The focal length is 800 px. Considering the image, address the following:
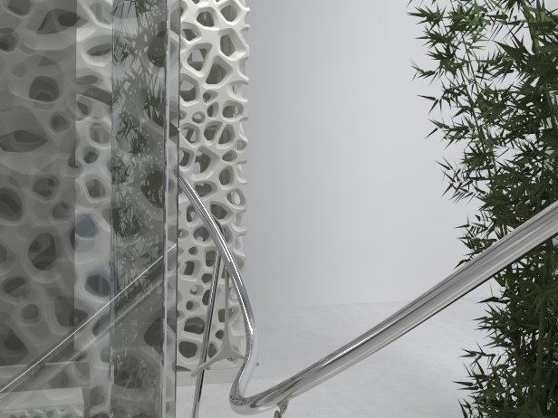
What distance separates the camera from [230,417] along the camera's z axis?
5.22 metres

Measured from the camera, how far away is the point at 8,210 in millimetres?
927

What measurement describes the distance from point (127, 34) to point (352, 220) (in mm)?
7650

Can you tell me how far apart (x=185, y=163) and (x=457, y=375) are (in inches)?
110

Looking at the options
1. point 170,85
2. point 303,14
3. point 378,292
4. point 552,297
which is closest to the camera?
point 170,85

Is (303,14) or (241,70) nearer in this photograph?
(241,70)

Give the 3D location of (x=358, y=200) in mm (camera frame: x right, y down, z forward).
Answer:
(841, -93, 8520)

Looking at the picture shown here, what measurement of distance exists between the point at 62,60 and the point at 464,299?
27.6 ft

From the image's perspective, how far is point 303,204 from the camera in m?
8.35

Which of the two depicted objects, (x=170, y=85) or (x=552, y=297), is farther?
(x=552, y=297)

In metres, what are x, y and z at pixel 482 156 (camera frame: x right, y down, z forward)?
(1.07, -0.27, 4.21)

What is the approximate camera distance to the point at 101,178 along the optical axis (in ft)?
3.12

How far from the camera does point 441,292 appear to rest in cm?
196

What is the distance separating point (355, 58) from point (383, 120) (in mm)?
732

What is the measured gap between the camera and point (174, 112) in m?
0.97

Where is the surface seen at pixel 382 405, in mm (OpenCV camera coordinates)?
(696, 1316, 5477)

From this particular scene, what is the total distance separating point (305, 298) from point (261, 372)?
2.34 meters

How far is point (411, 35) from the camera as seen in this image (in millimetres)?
8503

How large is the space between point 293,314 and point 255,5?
312 centimetres

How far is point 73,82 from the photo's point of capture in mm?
932

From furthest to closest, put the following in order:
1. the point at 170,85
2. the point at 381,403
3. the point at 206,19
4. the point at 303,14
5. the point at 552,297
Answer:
the point at 303,14
the point at 206,19
the point at 381,403
the point at 552,297
the point at 170,85

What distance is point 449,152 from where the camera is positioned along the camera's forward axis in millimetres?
8764

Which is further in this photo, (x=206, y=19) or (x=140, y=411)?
(x=206, y=19)
